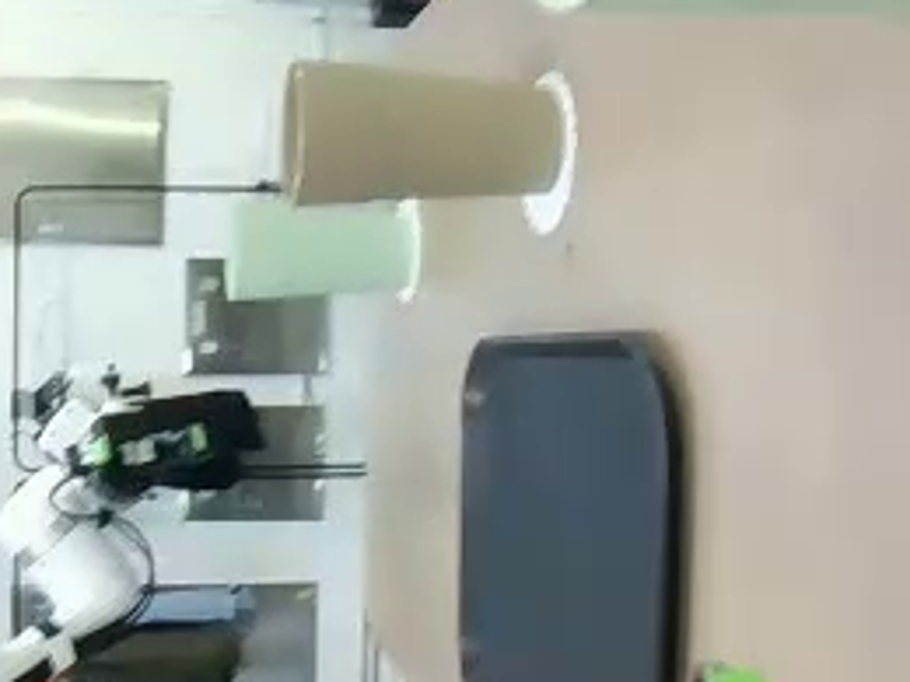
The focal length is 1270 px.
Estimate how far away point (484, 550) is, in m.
0.861
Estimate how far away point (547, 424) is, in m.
0.737
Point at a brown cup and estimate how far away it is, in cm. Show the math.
Pixel: (369, 131)
Edge pixels: (423, 75), (423, 197)
Size in pixels = 197 - 75 = 122 px
Physical size: about 7.1 cm
Distance from the camera = focal length * physical size / size in pixels = 1270 * 7.1 / 122 = 73.9 cm
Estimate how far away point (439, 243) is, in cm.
101.5
